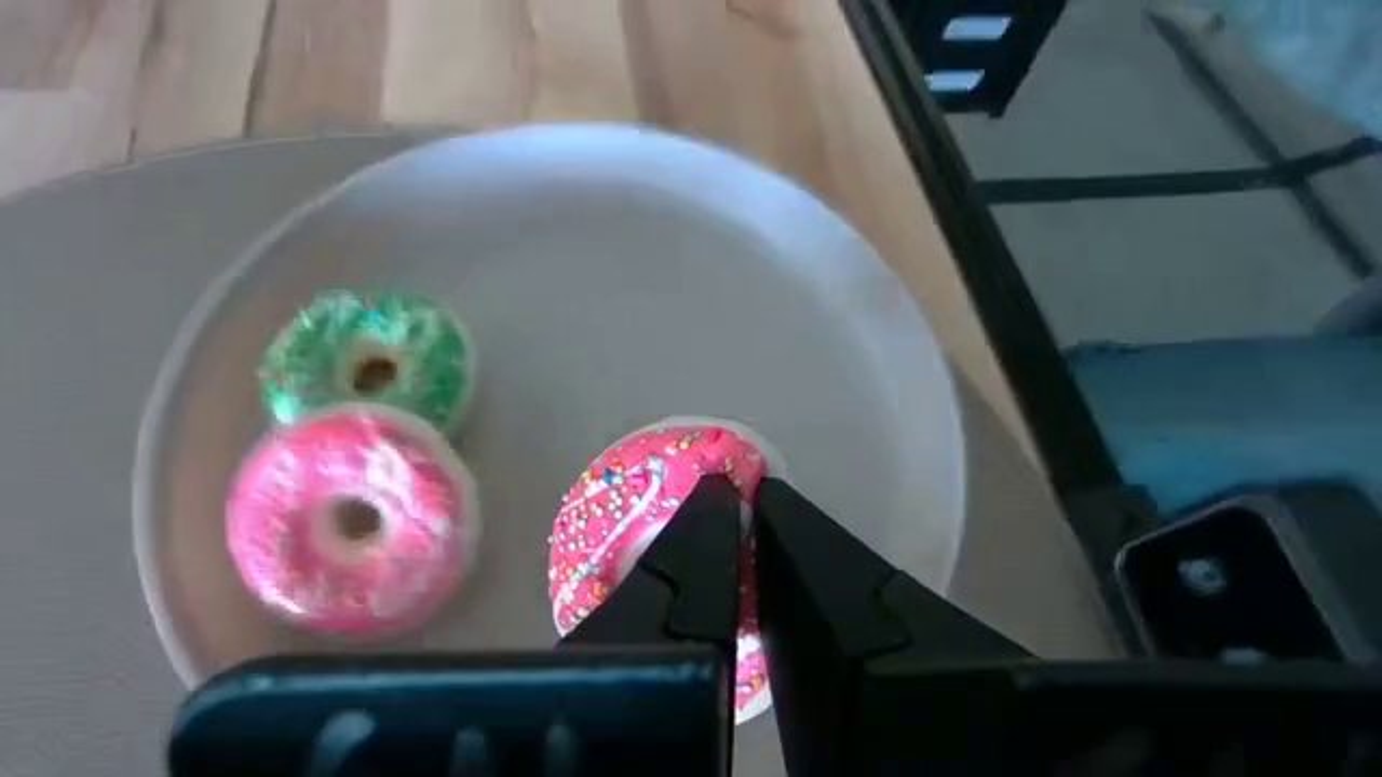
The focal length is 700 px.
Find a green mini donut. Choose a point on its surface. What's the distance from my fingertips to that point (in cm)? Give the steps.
Where the fingertips would meet: pixel (761, 519), depth ≈ 11.0 cm
Green mini donut: pixel (372, 346), depth ≈ 16.7 cm
Ahead = object depth − fingertip depth = 16.7 − 11.0 = 5.7 cm
Right of the fingertips ≈ -8.8 cm
Down from the fingertips ≈ -3.1 cm
Distance = √(ahead² + right² + down²) = √(5.7² + (-8.8)² + (-3.1)²) = 10.9 cm
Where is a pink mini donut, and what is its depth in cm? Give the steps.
Position in the image: (353, 510)
Edges: (227, 520), (478, 520)
Span in pixels = 478 − 227 = 251 px
True span ≈ 5.1 cm
Distance from the camera = focal length × true span ÷ span in pixels = 700 × 5.1 ÷ 251 = 14.2 cm
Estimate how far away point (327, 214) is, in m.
0.183
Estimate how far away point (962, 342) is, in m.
0.207
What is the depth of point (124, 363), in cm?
17.3
